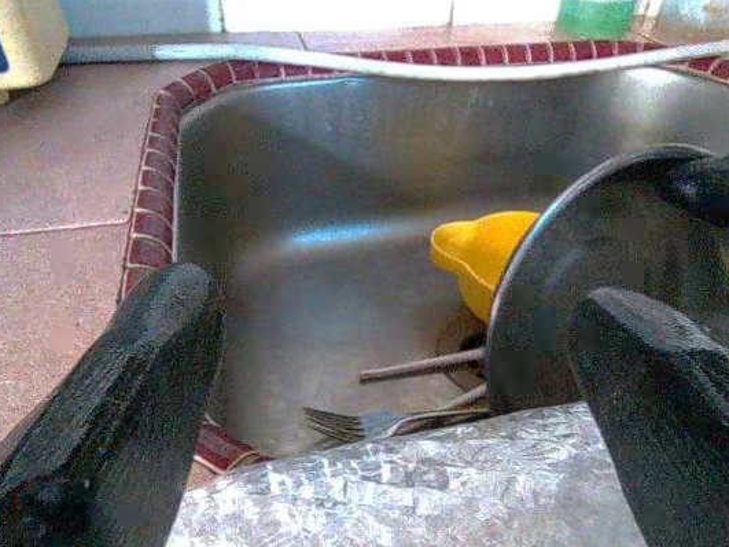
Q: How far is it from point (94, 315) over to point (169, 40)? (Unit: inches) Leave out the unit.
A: 12.2
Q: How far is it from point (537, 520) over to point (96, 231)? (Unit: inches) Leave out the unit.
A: 7.8
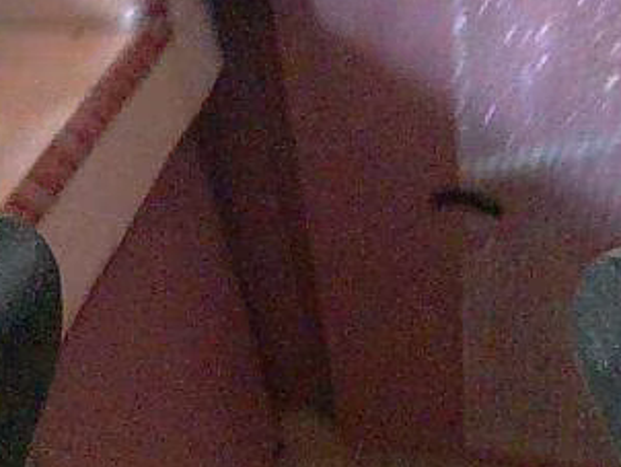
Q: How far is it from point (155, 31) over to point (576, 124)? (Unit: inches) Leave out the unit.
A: 10.8
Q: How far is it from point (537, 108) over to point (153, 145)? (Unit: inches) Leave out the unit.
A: 9.6
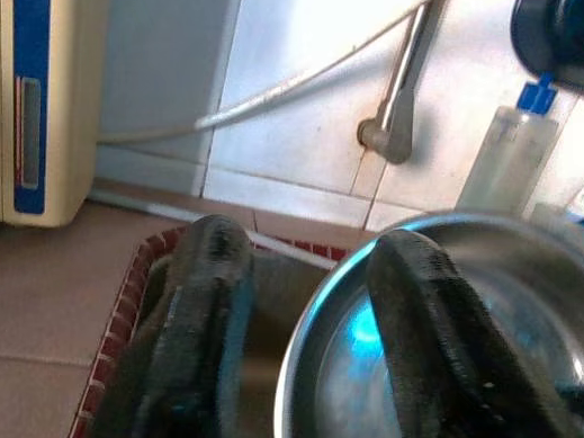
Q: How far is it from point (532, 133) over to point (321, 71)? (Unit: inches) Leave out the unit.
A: 8.8
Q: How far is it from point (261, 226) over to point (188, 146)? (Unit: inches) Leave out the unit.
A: 4.4
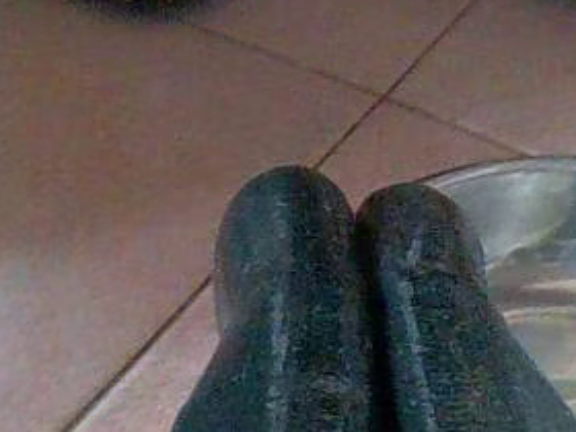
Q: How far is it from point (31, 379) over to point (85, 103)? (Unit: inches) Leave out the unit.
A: 4.1
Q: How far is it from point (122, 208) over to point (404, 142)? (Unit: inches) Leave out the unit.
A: 3.5
